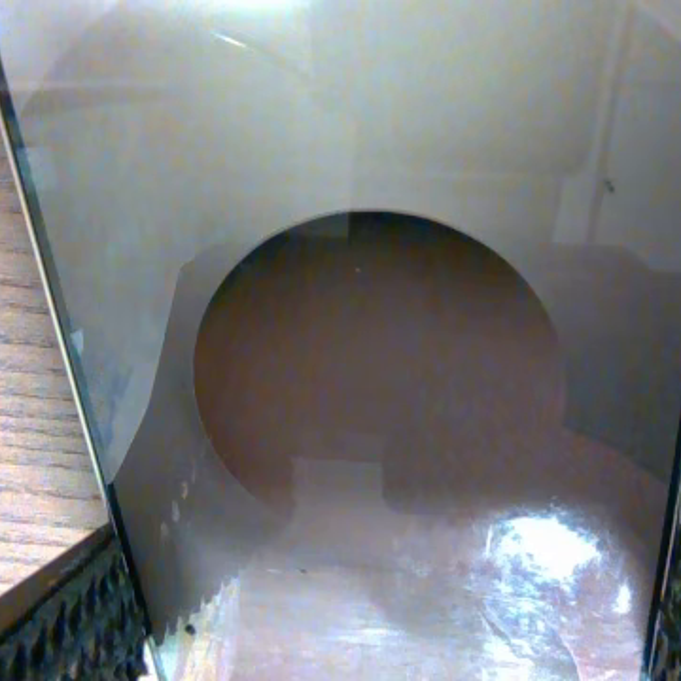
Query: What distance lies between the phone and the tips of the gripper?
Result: 2 in
